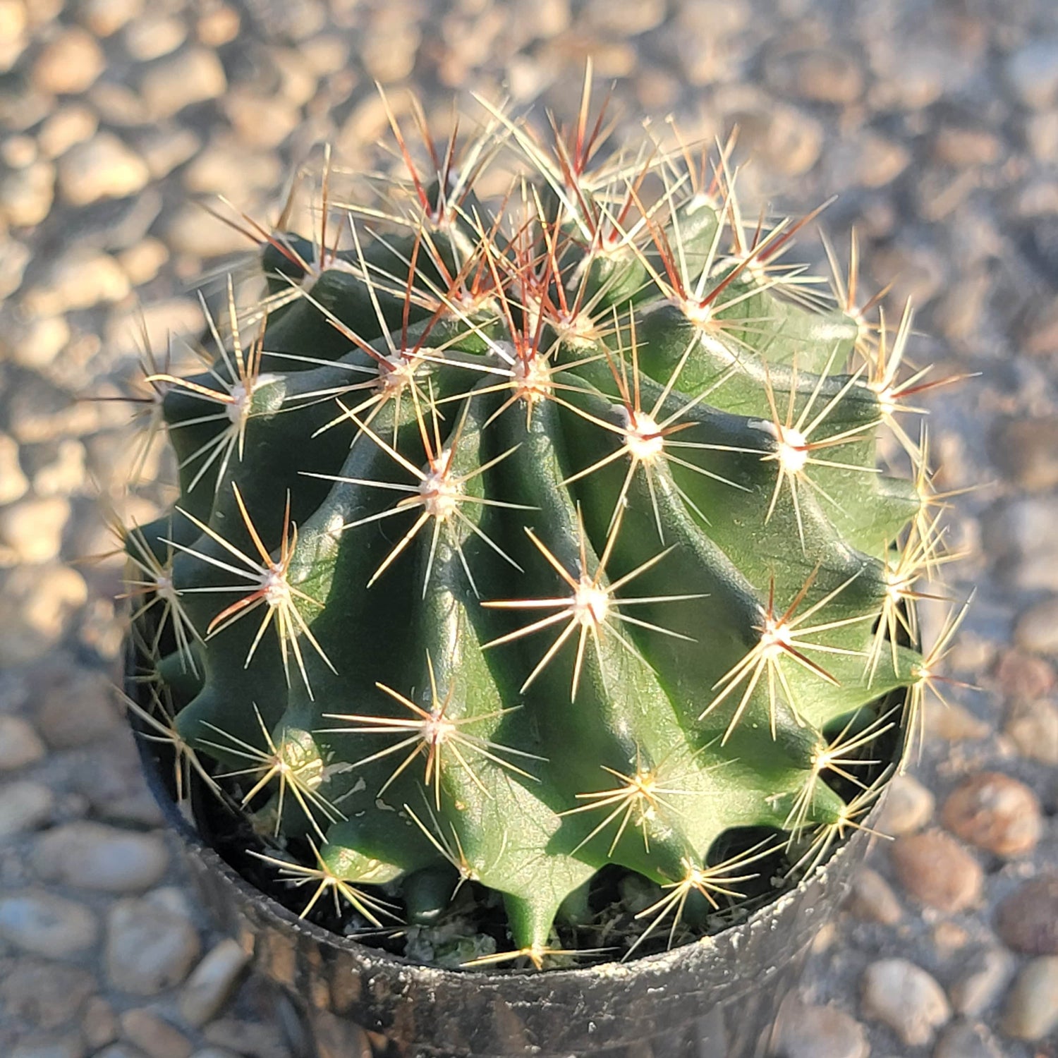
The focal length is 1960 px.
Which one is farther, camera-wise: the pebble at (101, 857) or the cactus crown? the pebble
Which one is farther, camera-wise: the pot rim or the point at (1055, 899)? the point at (1055, 899)
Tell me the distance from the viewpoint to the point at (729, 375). 0.17 m
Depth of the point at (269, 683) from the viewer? 0.18 m
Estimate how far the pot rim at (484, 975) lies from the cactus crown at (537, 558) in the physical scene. 0.04 m
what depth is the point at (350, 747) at 0.18 m
